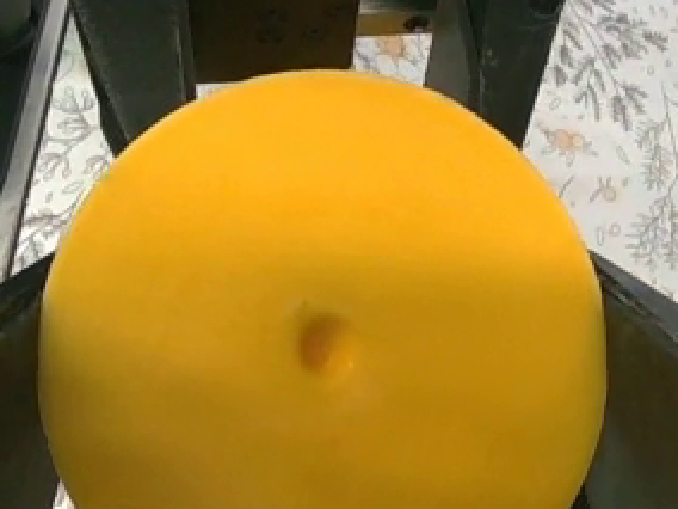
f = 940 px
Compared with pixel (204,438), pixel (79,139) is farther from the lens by 0.369 metres.
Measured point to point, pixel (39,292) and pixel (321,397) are 0.040 metres apart.
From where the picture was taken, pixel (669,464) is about 0.102 metres away.
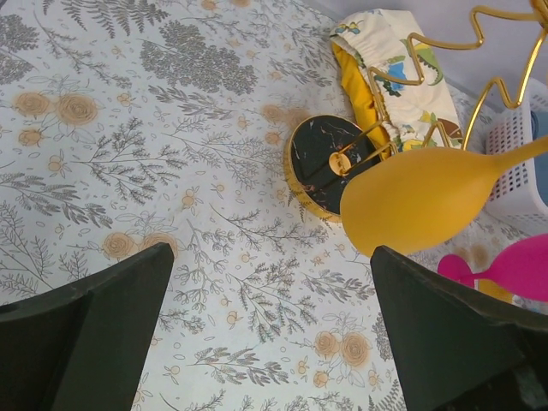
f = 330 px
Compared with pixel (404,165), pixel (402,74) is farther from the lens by 0.264 metres.
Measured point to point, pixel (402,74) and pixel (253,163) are 0.275 metres apart.
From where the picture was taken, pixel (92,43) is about 0.391 metres away.
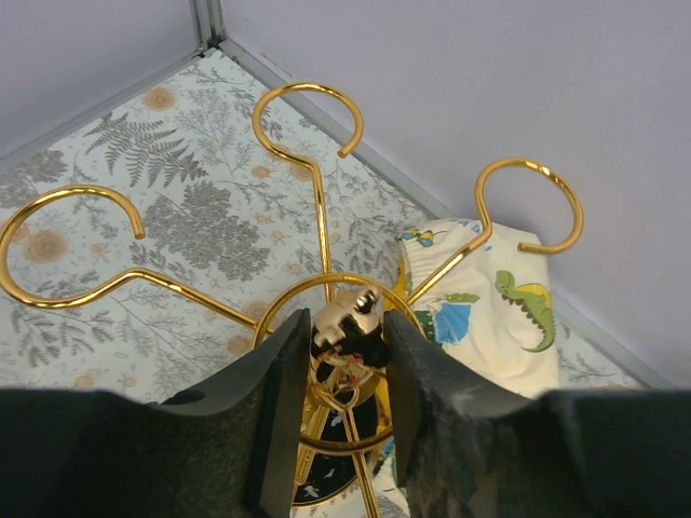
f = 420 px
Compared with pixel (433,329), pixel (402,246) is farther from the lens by 0.071 metres.
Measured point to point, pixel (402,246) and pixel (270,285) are 0.157 metres apart.
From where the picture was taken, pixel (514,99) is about 0.400 metres away.
